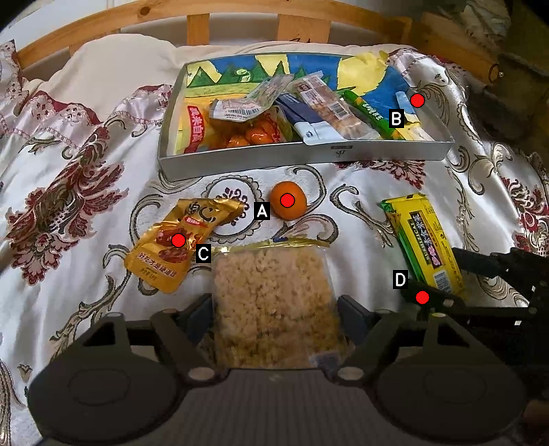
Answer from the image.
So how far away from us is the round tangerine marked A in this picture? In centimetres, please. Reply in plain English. The round tangerine marked A is at a depth of 20.9 cm.
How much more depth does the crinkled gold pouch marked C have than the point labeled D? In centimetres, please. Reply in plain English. Seen from the camera, the crinkled gold pouch marked C lies further off than the point labeled D by about 4.2 cm.
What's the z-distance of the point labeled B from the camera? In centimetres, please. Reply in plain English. From where the picture was taken, the point labeled B is about 30.5 cm away.
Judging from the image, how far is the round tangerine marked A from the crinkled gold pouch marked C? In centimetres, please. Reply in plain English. The direct distance between the round tangerine marked A and the crinkled gold pouch marked C works out to 9.5 cm.
